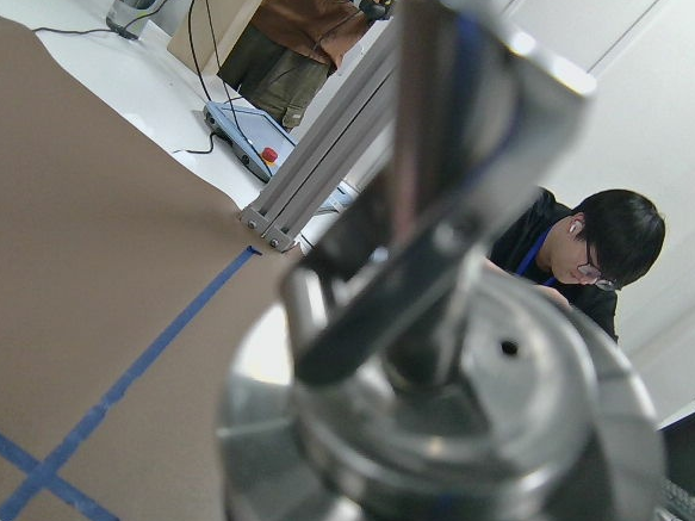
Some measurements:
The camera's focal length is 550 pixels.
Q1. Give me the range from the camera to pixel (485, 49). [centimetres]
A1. It's about 9.9 cm away.

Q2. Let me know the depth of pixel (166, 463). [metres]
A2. That's 0.347 m.

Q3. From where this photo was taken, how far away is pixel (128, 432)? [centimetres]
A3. Maybe 34.5 cm.

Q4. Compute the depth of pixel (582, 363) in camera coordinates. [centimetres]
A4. Pixel (582, 363) sits about 14.0 cm away.

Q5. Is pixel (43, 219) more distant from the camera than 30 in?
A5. No.

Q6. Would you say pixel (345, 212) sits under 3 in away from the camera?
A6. No.

